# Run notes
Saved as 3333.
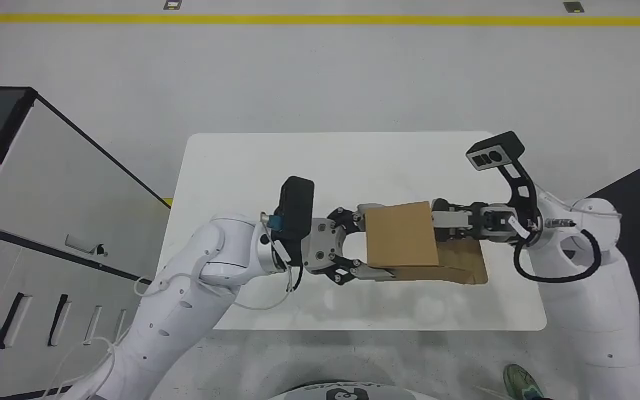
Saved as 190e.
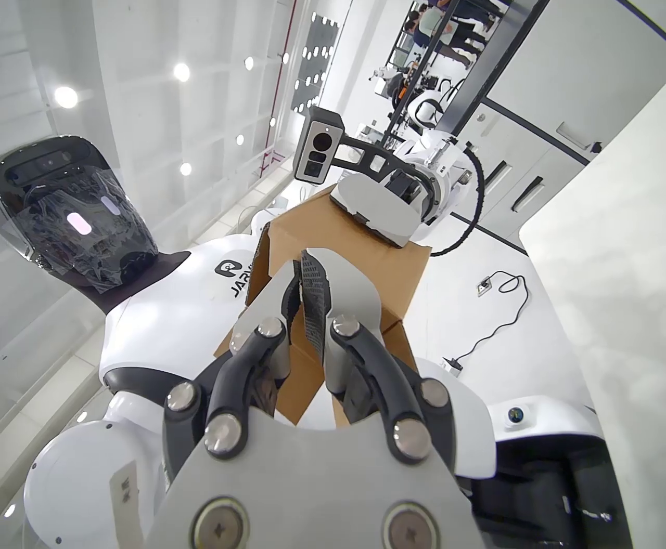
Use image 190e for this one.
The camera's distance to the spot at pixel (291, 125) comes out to 6.813 metres.
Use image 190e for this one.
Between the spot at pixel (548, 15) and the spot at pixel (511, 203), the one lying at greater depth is the spot at pixel (511, 203).
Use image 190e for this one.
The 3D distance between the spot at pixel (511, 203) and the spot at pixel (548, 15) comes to 0.571 metres.
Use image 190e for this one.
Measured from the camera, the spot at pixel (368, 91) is 5.670 metres away.
